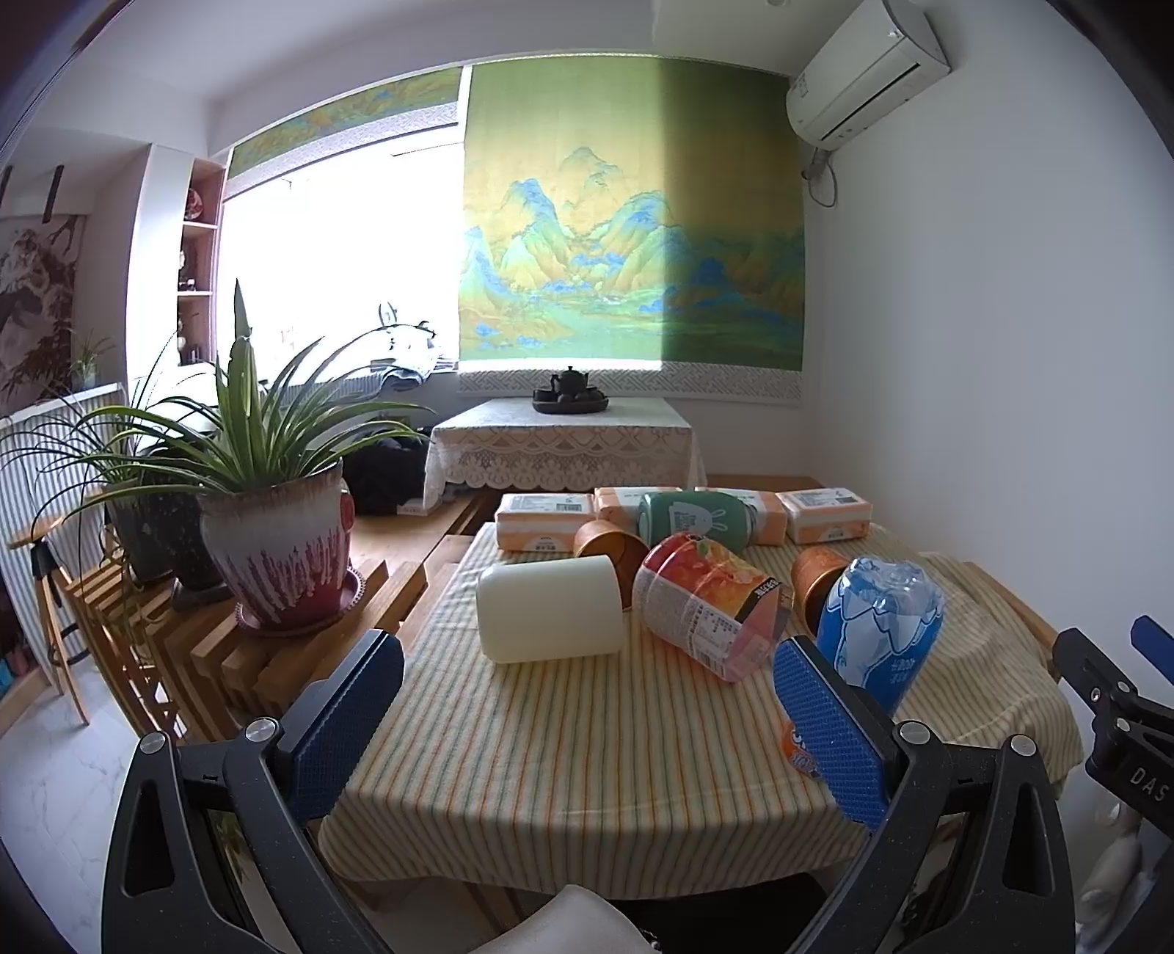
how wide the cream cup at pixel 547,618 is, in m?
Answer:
~0.099 m.
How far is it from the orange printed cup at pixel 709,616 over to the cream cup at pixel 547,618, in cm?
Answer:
~10.9 cm.
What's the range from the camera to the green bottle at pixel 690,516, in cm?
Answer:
~44.2 cm.
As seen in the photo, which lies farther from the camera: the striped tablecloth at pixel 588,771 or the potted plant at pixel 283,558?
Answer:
The potted plant.
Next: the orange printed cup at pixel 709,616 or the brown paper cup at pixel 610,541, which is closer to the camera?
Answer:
The orange printed cup.
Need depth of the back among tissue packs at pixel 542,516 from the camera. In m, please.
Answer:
~0.496 m.
